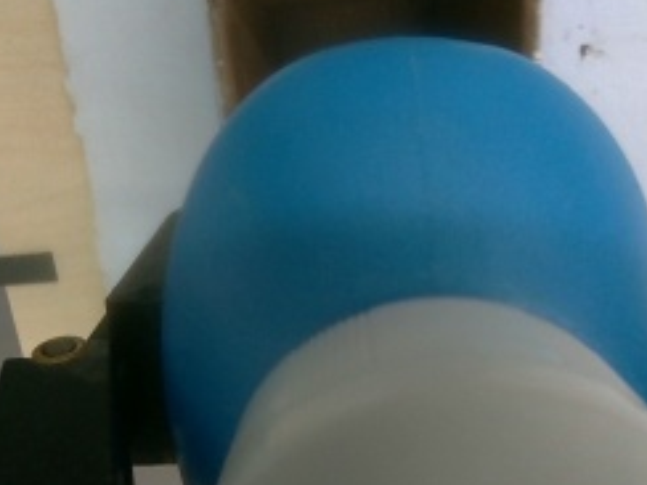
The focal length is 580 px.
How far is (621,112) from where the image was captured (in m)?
0.333

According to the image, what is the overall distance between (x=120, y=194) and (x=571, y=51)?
27.9 centimetres

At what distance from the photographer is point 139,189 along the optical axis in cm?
34.9

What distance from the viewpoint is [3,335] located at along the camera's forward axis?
1029mm

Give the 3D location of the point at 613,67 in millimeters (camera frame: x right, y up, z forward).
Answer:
(167, 101, 326)

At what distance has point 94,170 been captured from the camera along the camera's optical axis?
1.138 ft

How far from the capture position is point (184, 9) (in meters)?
0.320

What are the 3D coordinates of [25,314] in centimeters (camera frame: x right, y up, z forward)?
(-20.0, -4.8, 38.5)

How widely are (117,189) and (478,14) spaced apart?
23.4 centimetres

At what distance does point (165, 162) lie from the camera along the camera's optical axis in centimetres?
34.3

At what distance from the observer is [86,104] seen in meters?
0.335

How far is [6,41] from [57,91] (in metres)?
0.040

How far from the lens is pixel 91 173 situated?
34.8cm

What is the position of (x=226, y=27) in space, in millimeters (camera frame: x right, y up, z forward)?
(-29, 66, 172)

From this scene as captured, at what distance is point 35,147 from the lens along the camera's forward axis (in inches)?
13.81

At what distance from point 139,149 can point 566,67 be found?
0.254 meters
